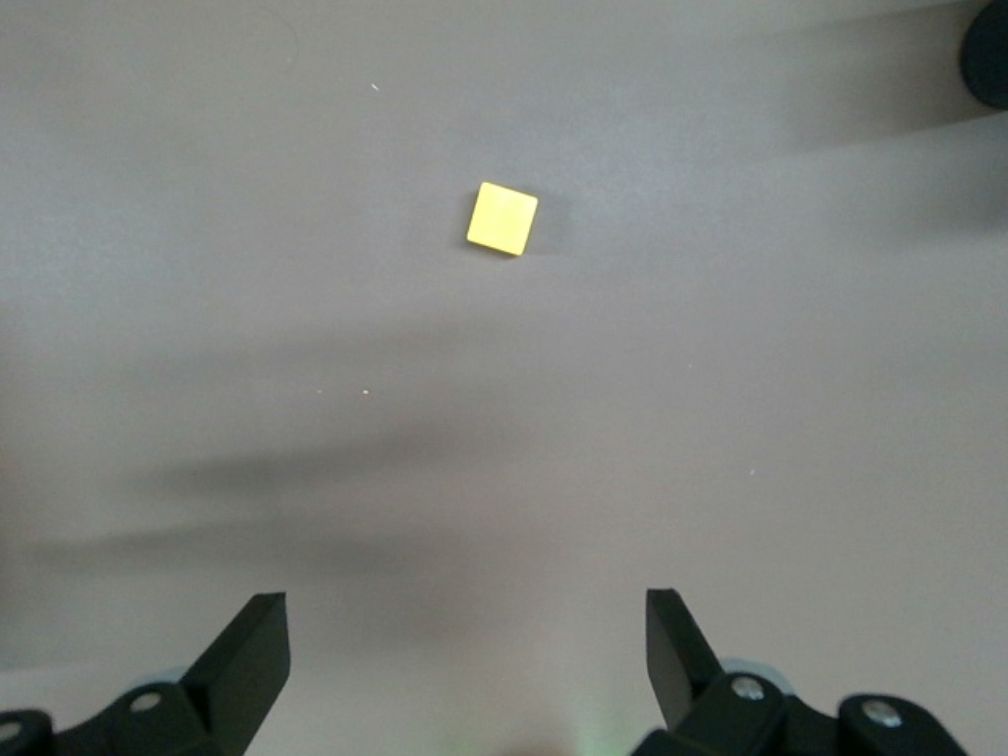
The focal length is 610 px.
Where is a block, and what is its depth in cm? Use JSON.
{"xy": [501, 218], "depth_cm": 51.3}
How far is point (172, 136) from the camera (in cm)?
54.1
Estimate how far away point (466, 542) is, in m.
0.629
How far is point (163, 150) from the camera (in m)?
0.543
